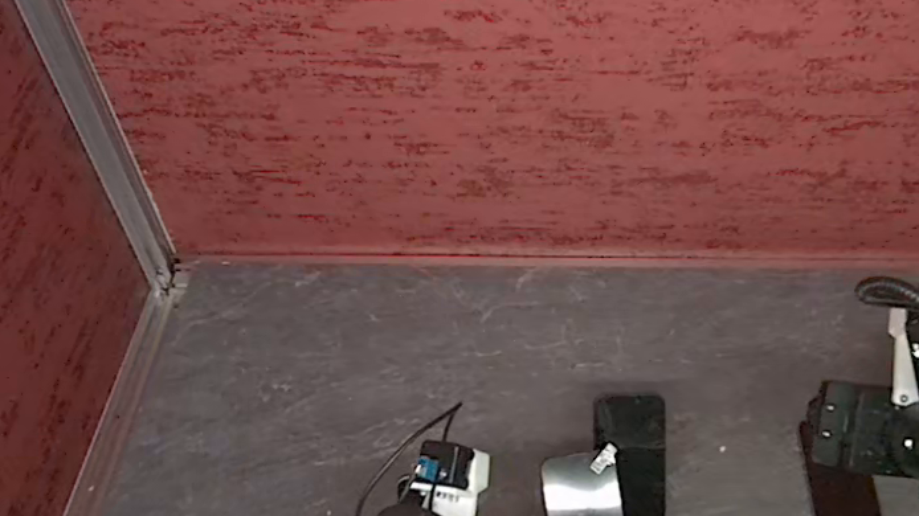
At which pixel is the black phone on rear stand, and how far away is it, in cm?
(637, 428), 93.8 cm
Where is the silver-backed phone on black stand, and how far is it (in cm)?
(583, 506), 89.1 cm
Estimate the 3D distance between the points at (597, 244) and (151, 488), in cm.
60.5
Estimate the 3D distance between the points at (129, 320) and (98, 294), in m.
0.080
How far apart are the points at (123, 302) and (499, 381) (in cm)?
49.0
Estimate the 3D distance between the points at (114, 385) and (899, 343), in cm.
94.5
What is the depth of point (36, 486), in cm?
100.7
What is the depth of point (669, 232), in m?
1.231
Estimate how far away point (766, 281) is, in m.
1.220
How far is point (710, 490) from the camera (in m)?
1.028
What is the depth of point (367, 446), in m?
1.061
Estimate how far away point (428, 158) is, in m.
1.136
